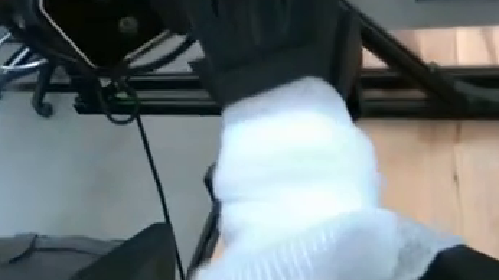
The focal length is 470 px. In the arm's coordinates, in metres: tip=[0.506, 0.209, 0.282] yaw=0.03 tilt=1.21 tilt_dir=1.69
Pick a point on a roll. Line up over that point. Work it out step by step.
Roll: pixel (297, 179)
Where the gripper would land: (289, 247)
Error right in the picture ≈ 0.005 m
Error up in the picture ≈ 0.001 m
Picture right, in the arm's axes = (cos(yaw), sin(yaw)) = (cos(0.03), sin(0.03)) = (1.000, 0.030)
Picture up, in the arm's axes = (-sin(yaw), cos(yaw)) = (-0.030, 1.000)
Move = error right × picture right + error up × picture up = 0.005 × (1.000, 0.030) + 0.001 × (-0.030, 1.000) = (0.005, 0.001) m
Goal = tip + move = (0.506, 0.209) + (0.005, 0.001) = (0.511, 0.210) m
Distance to move = √(0.005² + 0.001²) = 0.005 m
Lined up before moving (within 0.02 m)? 0.005 < 0.02, so yes
